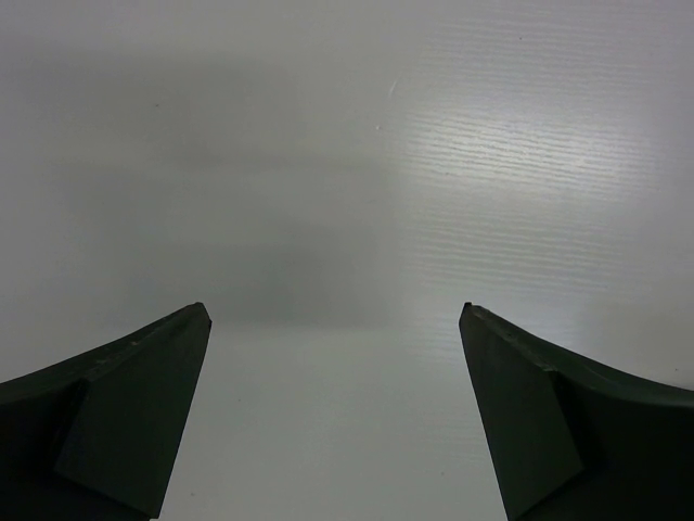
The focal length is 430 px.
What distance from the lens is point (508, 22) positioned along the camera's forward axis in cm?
21.0

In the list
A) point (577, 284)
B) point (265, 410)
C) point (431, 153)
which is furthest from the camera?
point (265, 410)

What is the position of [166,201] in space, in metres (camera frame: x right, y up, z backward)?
(-0.103, 0.033, -0.235)

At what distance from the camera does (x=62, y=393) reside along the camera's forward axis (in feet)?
0.246

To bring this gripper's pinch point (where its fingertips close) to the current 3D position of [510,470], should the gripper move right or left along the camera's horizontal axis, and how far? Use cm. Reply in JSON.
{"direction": "right", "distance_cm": 4.6}

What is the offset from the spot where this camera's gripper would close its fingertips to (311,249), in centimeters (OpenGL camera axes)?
(-1.6, 2.5, -9.4)

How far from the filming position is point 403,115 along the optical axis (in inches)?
8.78

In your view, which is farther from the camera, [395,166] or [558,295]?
[558,295]

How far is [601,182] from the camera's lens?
0.764ft

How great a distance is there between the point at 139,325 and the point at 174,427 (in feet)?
0.517

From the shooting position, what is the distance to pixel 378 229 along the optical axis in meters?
0.240

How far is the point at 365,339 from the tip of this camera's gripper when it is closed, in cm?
11.5

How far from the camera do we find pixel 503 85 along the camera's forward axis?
21.9cm

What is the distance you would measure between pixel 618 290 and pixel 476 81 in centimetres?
14.8

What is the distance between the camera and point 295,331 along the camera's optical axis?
0.258 meters

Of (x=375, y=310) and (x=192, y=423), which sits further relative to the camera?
(x=192, y=423)

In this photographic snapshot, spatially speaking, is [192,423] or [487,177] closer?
[487,177]

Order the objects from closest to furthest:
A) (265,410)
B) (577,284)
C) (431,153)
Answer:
1. (431,153)
2. (577,284)
3. (265,410)

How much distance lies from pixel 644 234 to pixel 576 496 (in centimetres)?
21.8

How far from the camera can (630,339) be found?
0.260 metres

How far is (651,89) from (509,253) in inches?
4.34

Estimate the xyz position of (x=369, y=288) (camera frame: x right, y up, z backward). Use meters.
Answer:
(0.011, -0.016, -0.250)

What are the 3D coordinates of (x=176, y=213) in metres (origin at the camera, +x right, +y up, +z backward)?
(-0.098, 0.027, -0.237)

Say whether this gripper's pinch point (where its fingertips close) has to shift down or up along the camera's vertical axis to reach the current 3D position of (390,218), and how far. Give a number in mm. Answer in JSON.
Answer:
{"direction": "up", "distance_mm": 42}

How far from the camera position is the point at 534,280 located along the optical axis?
0.249 m

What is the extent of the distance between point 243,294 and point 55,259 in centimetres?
11.0

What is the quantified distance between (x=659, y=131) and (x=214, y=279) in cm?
25.9
